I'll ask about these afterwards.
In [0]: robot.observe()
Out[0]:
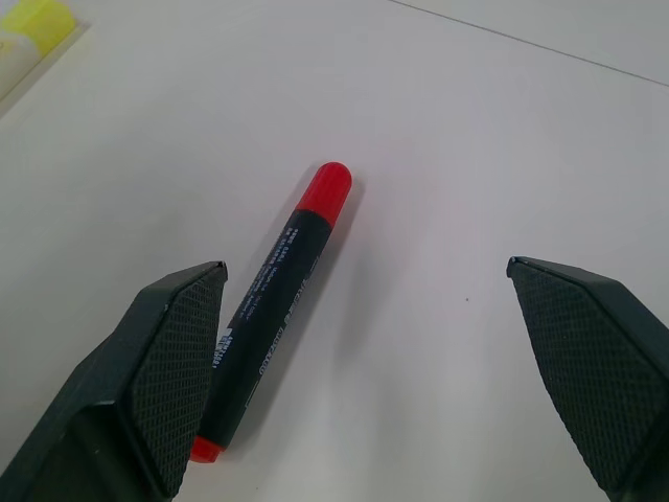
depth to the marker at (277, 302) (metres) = 0.151
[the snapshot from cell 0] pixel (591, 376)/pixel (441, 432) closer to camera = pixel (591, 376)
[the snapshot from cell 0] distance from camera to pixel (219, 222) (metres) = 0.177
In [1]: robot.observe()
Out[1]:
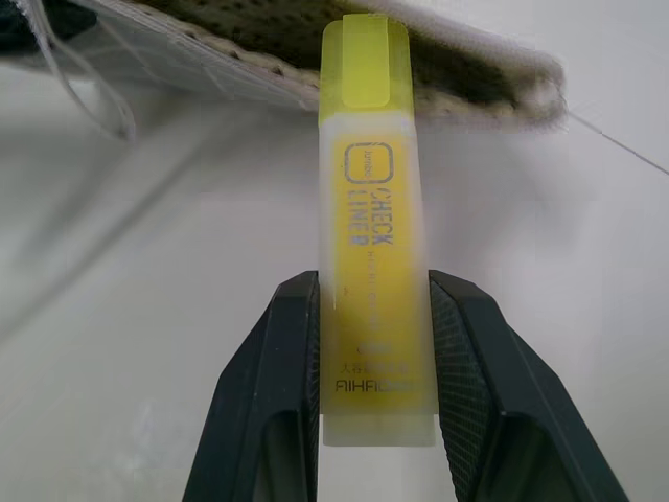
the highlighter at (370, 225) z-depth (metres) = 0.092
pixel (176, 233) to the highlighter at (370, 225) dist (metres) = 0.117
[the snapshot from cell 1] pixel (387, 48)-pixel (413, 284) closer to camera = pixel (413, 284)
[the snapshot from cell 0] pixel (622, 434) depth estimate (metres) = 0.063
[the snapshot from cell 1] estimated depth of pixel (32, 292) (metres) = 0.165
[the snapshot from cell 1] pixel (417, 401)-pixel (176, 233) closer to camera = pixel (417, 401)
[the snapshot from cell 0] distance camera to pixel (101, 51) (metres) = 0.237
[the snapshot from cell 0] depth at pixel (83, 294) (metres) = 0.157
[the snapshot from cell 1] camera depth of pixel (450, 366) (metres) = 0.074
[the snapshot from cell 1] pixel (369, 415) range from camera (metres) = 0.081
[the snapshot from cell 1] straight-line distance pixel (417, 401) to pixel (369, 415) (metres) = 0.010
